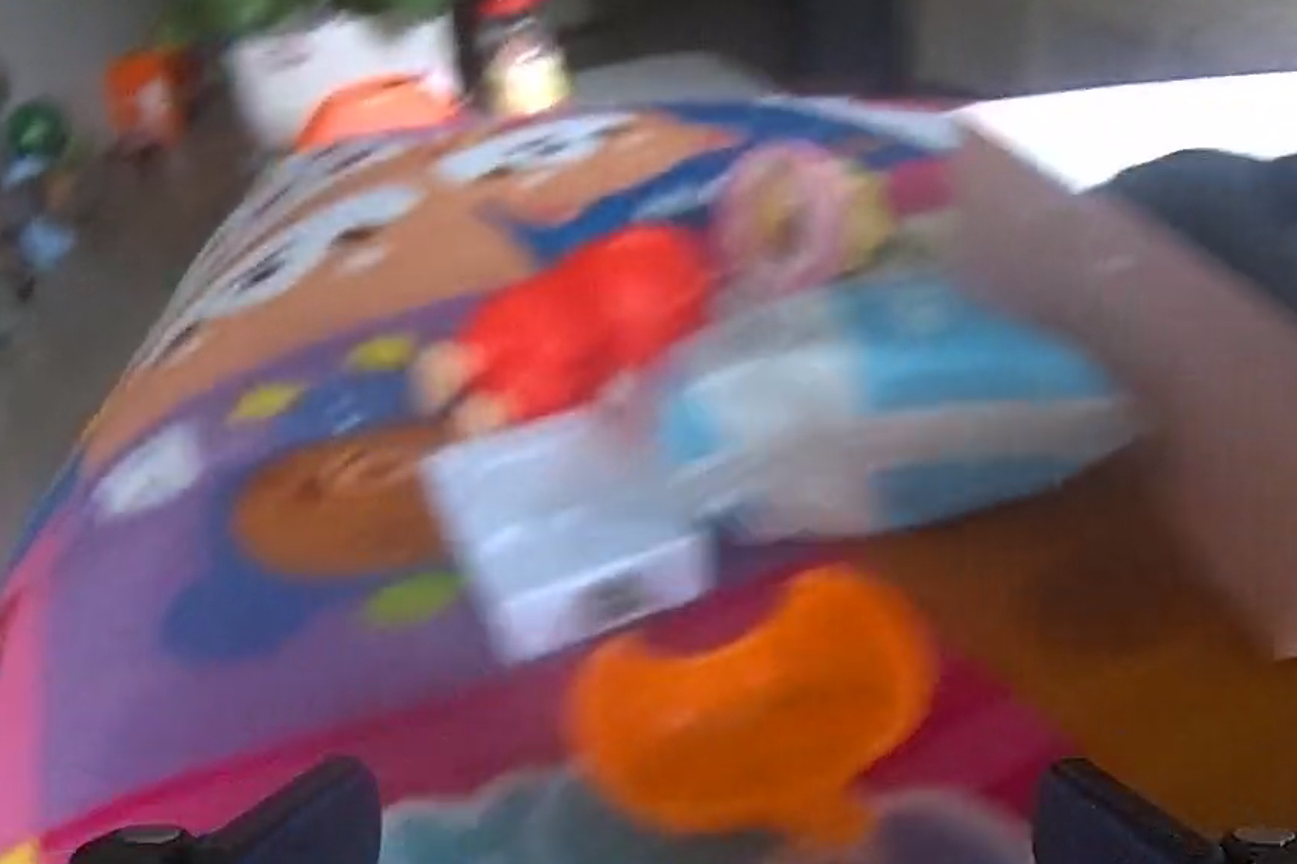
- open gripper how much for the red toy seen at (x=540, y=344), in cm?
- 3.8 cm.
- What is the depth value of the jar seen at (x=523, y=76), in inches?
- 48.6 in.
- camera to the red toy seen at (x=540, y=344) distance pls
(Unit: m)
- 0.306 m.
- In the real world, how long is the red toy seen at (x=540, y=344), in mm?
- 91 mm.
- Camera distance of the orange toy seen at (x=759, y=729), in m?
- 0.190 m.
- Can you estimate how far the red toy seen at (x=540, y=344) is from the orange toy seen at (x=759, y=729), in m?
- 0.151 m.
